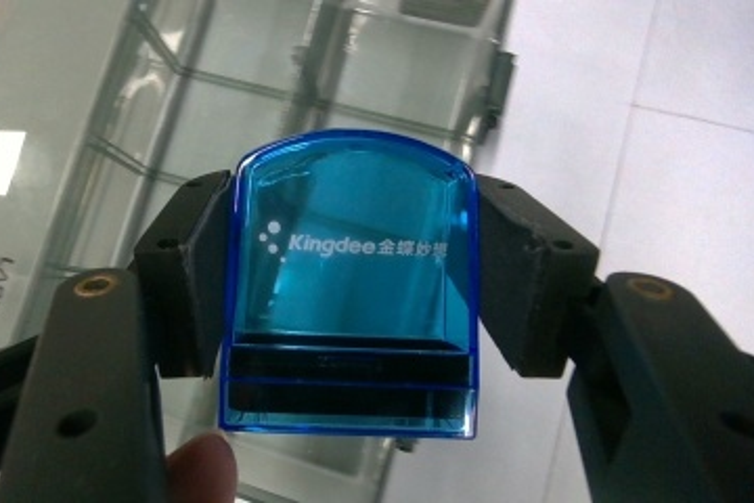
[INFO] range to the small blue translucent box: 8.2 cm
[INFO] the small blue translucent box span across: 4.6 cm
